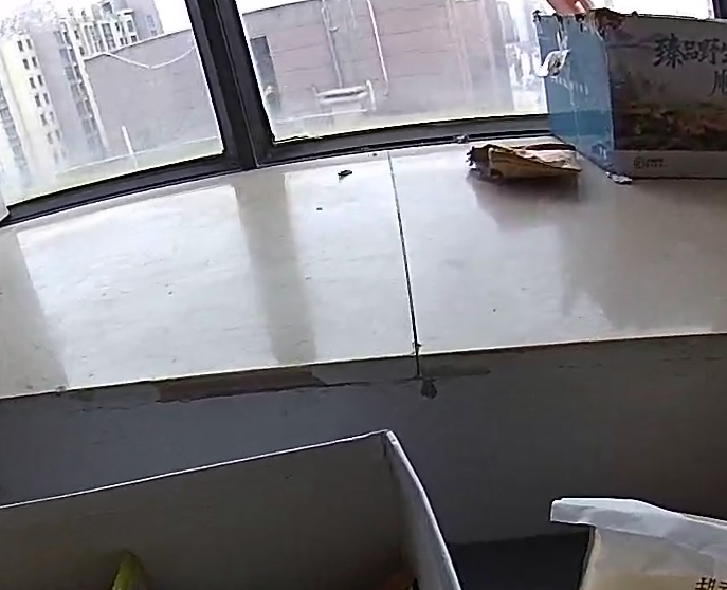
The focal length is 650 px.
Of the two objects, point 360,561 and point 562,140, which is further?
point 562,140

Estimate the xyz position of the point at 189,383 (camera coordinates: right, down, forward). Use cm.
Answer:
(-9.4, 4.7, 34.1)

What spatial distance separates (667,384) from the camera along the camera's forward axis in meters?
0.328

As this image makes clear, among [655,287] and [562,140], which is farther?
[562,140]

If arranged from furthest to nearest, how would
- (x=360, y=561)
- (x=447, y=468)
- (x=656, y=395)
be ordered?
(x=447, y=468)
(x=656, y=395)
(x=360, y=561)

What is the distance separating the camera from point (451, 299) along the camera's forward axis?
38.8 cm

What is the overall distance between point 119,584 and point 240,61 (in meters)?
0.705

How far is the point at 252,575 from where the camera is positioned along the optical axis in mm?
294

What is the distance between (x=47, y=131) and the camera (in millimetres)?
868

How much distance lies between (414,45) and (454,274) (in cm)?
51.6

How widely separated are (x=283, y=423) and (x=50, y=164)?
737 mm

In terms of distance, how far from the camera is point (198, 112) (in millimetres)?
862

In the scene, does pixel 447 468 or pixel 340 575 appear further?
pixel 447 468

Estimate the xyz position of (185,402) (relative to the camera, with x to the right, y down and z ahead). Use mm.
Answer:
(-97, 58, 343)

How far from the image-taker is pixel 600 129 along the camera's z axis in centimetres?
61.3

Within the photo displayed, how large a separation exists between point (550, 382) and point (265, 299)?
0.191 metres

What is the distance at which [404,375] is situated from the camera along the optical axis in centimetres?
33.5

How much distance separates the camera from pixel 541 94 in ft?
2.764

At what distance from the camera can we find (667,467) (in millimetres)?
347

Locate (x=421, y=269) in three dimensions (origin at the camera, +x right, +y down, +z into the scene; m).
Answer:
(0.039, -0.018, 0.436)

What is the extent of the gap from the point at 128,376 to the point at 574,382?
9.67 inches

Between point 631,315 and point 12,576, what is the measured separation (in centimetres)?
36.2

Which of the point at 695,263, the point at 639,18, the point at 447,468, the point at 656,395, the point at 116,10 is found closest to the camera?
the point at 656,395
